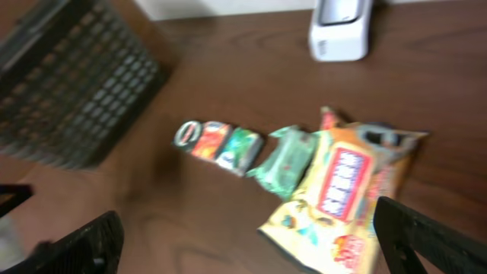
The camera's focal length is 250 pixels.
Moving sideways, through which edge could the white barcode scanner leave the frame after the shorter trip: left or right?
A: right
B: left
A
Someone directly behind the camera, looking where it looks, wants to face the white barcode scanner. Should they turn right or left?
A: left
B: right
B
Scanning the photo bottom row first and moving up, which gets encountered earlier, the teal tissue packet at pixel (278,174) or the white barcode scanner?
A: the teal tissue packet
B: the white barcode scanner
A
Measuring the gap starting at the gripper and ending at the teal tissue packet at pixel (278,174), which direction would the ruler point, from the camera's view, left or right?
A: right
B: left
A
